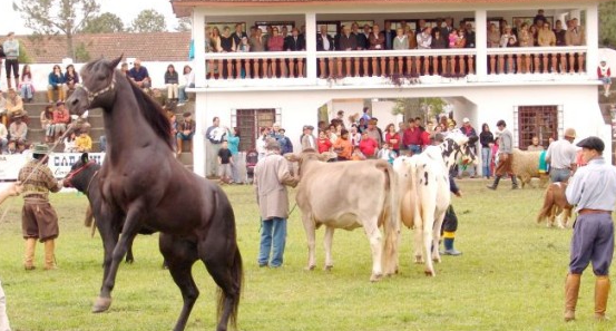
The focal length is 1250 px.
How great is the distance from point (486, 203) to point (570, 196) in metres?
15.3

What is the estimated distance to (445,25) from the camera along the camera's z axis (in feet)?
125

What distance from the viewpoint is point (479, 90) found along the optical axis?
3725 centimetres

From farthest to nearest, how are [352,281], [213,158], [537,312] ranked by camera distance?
[213,158], [352,281], [537,312]

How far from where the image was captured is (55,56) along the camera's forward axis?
242 feet

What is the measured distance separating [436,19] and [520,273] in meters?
23.2

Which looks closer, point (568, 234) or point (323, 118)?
point (568, 234)

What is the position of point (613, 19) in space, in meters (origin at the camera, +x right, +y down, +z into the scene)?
(12.75, -6.10, 52.36)

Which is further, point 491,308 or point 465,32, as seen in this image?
point 465,32

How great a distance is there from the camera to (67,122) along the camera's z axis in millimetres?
35462

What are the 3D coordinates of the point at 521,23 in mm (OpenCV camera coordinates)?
(6516, -4310, 38170)

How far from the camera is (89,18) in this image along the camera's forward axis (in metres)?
70.0

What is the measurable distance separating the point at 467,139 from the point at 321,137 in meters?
14.1

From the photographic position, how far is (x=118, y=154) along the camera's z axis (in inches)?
440

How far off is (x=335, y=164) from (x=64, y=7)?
53.7 meters

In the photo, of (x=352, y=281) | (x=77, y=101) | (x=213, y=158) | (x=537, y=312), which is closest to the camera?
(x=77, y=101)

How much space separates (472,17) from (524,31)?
1.99 m

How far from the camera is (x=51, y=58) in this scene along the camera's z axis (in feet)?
240

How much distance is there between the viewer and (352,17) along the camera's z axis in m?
39.2

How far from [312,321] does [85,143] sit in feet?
71.5

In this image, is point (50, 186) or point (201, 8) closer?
point (50, 186)

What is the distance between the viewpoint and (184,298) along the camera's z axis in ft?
40.0

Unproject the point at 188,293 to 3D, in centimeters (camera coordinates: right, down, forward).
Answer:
(-115, 124, 1211)
